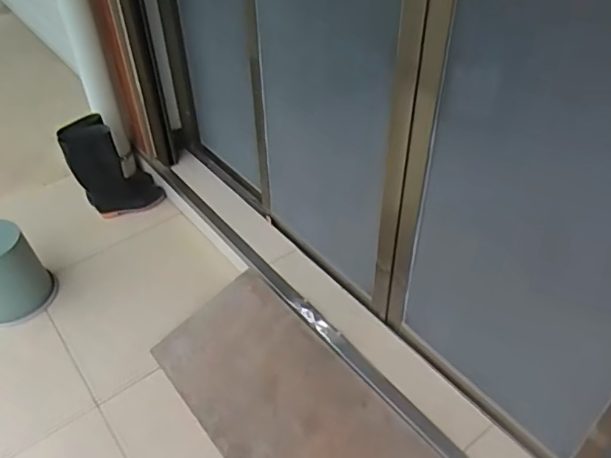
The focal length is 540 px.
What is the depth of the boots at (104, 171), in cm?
179.4
